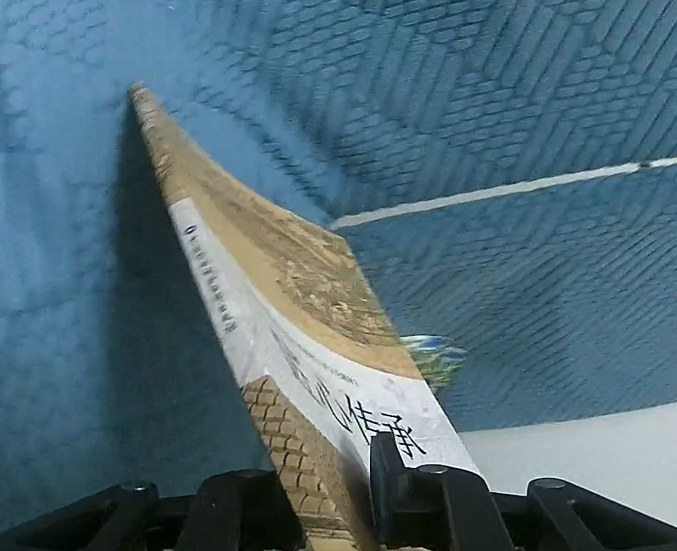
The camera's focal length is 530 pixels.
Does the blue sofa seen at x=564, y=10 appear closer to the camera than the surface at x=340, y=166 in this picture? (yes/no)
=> yes
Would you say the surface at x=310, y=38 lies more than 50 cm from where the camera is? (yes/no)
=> no
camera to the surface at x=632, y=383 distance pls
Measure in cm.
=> Approximately 54 cm.
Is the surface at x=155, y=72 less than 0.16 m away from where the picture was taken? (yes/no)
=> no
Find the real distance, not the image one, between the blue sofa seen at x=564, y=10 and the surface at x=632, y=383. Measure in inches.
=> Approximately 17 in.
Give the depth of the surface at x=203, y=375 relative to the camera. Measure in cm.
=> Maybe 27 cm.
